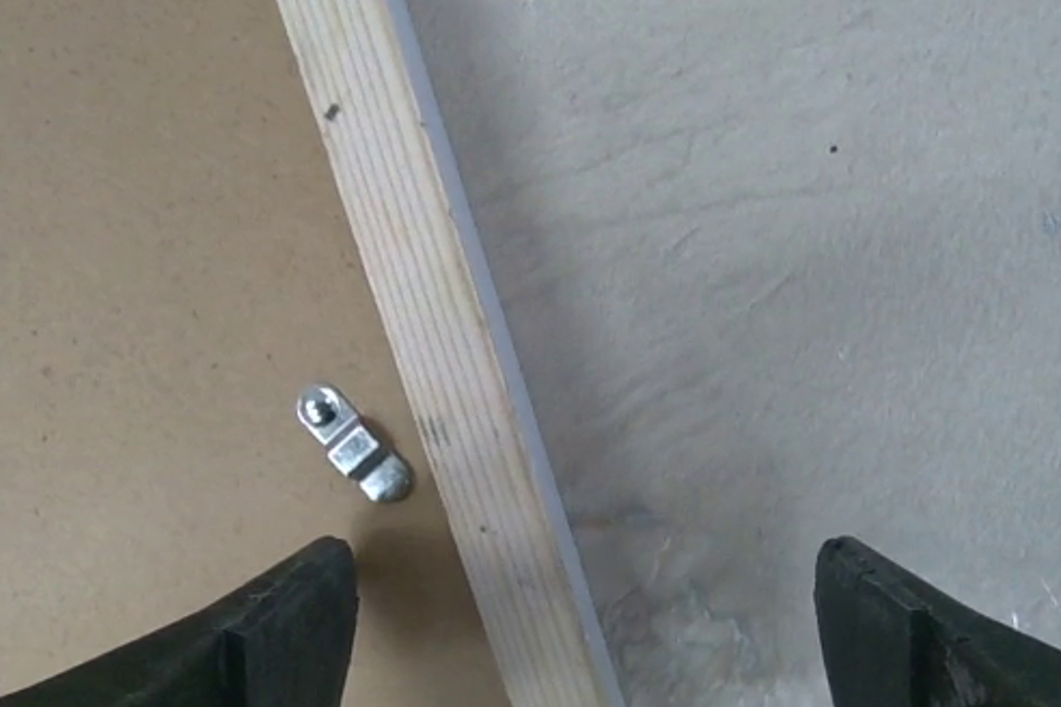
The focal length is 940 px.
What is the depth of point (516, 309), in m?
0.159
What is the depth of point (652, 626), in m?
0.168
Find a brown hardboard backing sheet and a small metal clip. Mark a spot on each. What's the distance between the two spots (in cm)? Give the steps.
Brown hardboard backing sheet: pixel (16, 294), depth: about 15.7 cm
Small metal clip: pixel (365, 458), depth: about 15.9 cm
Gap across the image: about 6.5 cm
Depth gap = 15.9 - 15.7 = 0.2 cm
Straight-line distance = sqrt(gap across the image^2 + depth gap^2) = sqrt(6.5^2 + 0.2^2) = 6.5 cm
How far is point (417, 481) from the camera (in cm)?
16.1
